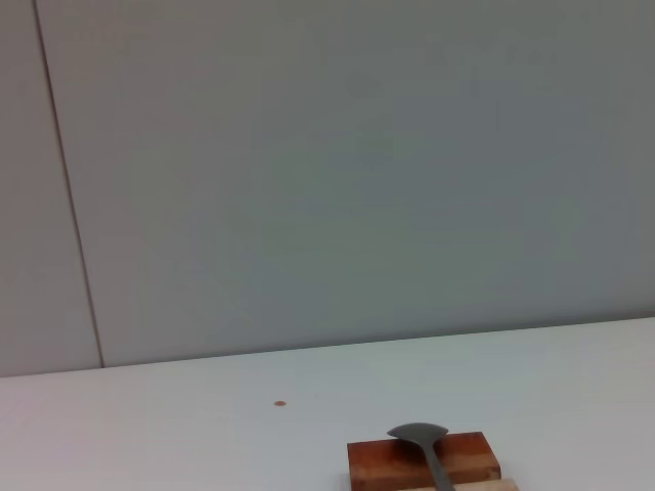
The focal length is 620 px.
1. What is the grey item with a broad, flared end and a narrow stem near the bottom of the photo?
A grey spatula-like object
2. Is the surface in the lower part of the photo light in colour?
Yes, the surface is light in colour.
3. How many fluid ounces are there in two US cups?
16 fluid ounces
4. Length of the straight line joining the reddish-brown block @ x=423, y=461 and the point at x=613, y=341? Roughly is fine.
0.23 meters.
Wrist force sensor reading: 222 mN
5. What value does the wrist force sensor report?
The wrist force sensor reports 222 mN.
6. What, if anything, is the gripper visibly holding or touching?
Nothing visible
